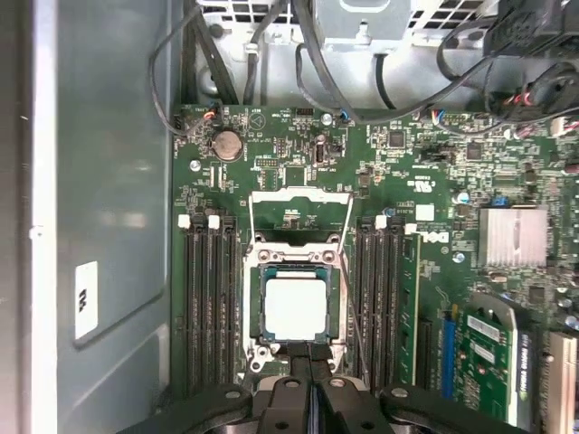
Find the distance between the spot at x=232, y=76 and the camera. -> Its depth is about 27.6 cm.
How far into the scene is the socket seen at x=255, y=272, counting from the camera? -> About 26.3 cm.
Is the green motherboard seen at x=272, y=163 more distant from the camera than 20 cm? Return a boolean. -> true
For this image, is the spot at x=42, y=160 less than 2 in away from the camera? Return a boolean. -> false
